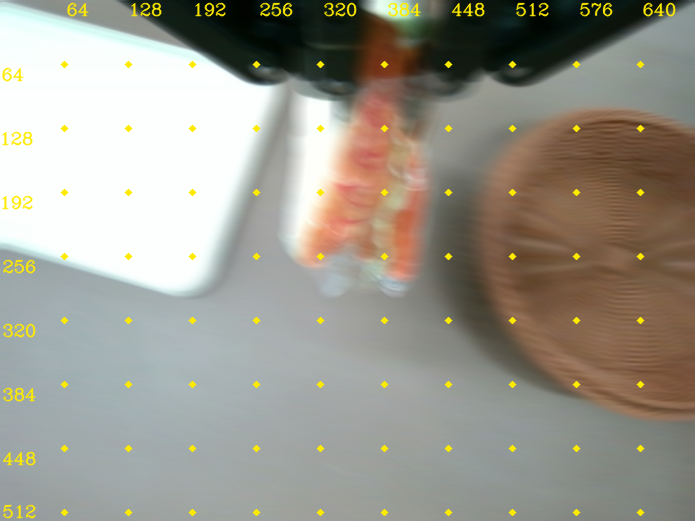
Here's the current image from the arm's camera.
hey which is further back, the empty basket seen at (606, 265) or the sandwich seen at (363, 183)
empty basket
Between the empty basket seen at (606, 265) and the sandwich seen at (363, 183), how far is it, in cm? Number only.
38.1
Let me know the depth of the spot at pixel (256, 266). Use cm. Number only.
41.9
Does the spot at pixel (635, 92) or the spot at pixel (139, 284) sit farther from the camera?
spot at pixel (635, 92)
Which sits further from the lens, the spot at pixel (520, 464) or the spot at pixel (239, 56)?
spot at pixel (520, 464)
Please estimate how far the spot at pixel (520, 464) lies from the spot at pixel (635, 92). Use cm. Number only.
43.6
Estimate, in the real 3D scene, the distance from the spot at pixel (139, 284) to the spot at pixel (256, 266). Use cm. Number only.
11.5
